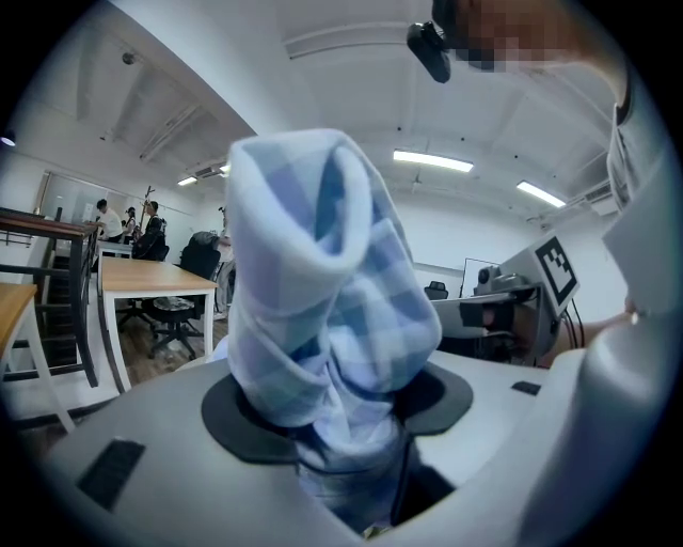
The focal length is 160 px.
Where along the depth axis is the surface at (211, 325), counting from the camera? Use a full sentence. From the viewpoint of this photo, the surface at (211, 325) is 39.5 inches away.
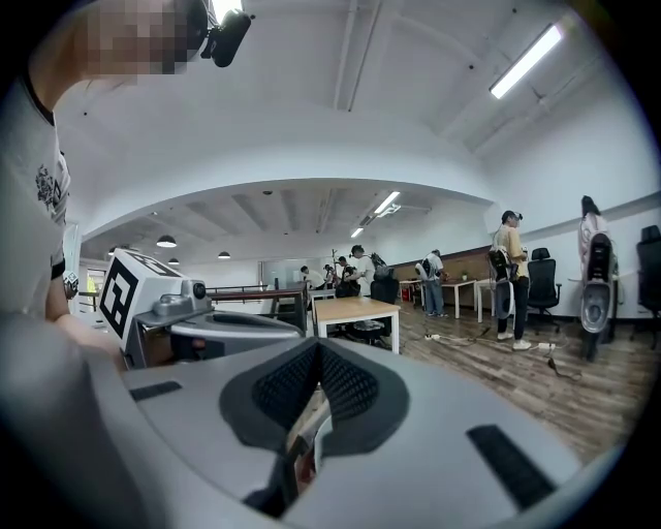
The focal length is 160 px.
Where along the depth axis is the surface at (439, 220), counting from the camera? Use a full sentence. From the viewpoint of this photo, the surface at (439, 220) is 128.2 inches away.
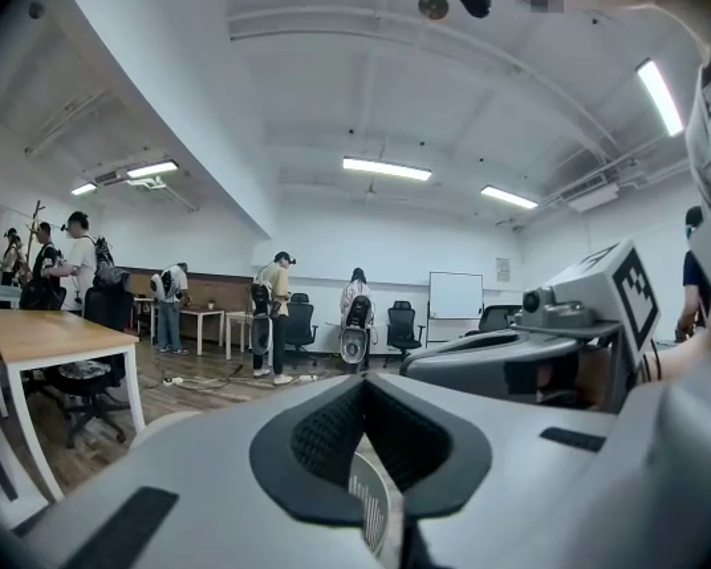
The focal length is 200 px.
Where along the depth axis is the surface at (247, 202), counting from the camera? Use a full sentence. From the viewpoint of this photo, the surface at (247, 202) is 85.7 inches away.
